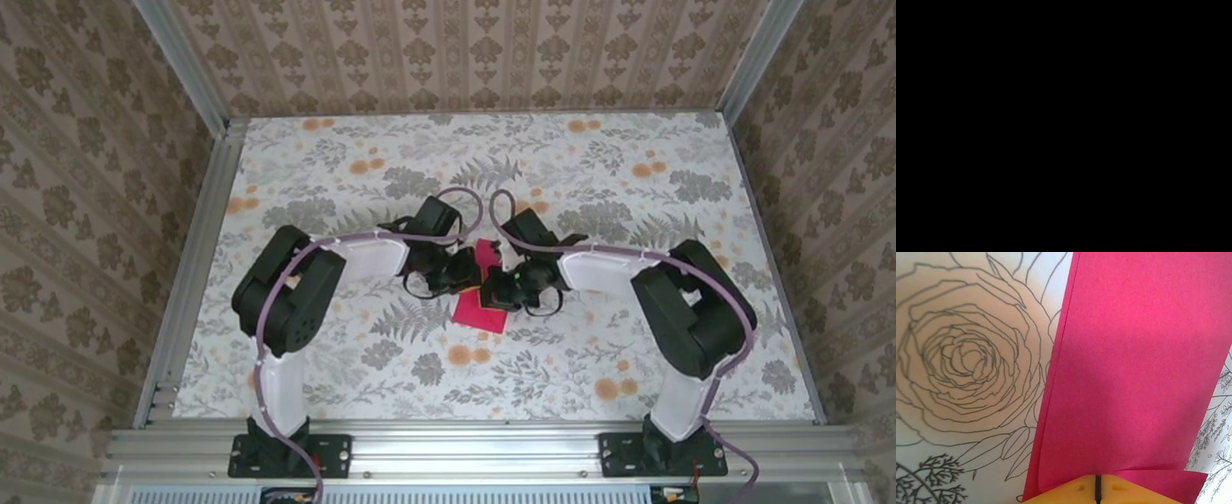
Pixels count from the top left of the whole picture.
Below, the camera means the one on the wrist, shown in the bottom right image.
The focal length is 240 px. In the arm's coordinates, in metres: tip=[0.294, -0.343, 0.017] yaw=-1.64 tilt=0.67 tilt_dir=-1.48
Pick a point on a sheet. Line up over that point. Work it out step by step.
Sheet: pixel (1140, 362)
Where the gripper would land: (1095, 483)
Gap right in the picture ≈ 0.021 m
Gap up in the picture ≈ 0.047 m
Picture right, in the arm's axes = (cos(yaw), sin(yaw)) = (cos(-1.64), sin(-1.64)) = (-0.069, -0.998)
Picture up, in the arm's axes = (-sin(yaw), cos(yaw)) = (0.998, -0.069)
Move = gap right · picture right + gap up · picture up = 0.021 · (-0.069, -0.998) + 0.047 · (0.998, -0.069) = (0.045, -0.024) m
Target = tip + move = (0.294, -0.343) + (0.045, -0.024) = (0.339, -0.367) m
Length of the move = √(0.045² + (-0.024)²) = 0.051 m
Lined up already (within 0.02 m)? 0.051 ≥ 0.02, so no
